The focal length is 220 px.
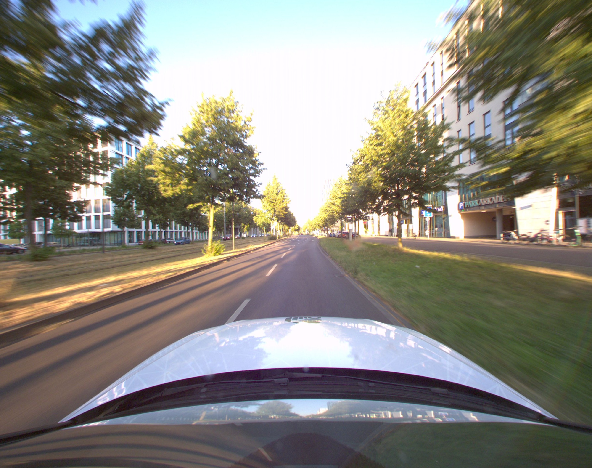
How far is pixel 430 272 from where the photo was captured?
21.7ft

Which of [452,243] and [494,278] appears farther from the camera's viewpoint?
[452,243]

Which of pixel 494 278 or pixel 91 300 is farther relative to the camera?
pixel 494 278

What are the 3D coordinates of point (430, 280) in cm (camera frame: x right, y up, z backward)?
(354, -129, -601)

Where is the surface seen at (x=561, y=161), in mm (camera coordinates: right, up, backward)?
(4462, 1193, -3776)

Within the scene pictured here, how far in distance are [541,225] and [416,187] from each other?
14.1 meters

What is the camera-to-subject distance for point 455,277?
20.7ft

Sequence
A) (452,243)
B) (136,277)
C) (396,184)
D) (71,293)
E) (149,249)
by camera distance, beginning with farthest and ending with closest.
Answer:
(149,249) → (452,243) → (396,184) → (136,277) → (71,293)

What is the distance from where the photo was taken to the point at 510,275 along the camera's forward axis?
600 cm

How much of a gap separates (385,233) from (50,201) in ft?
177

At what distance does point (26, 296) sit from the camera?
4485mm

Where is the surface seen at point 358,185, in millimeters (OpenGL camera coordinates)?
(3864, 3115, -14745)

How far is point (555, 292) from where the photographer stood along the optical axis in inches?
174

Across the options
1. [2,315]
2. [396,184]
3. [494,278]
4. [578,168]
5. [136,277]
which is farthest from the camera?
[396,184]

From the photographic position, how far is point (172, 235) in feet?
227

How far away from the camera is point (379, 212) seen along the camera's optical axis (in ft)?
51.2

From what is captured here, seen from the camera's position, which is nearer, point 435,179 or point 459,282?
point 459,282

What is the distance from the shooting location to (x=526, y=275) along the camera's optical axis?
19.3 ft

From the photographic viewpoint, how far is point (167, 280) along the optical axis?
7.08 m

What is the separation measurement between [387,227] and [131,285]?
49763mm

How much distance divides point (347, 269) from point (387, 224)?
146ft

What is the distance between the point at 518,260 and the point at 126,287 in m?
14.0

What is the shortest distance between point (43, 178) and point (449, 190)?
38172mm
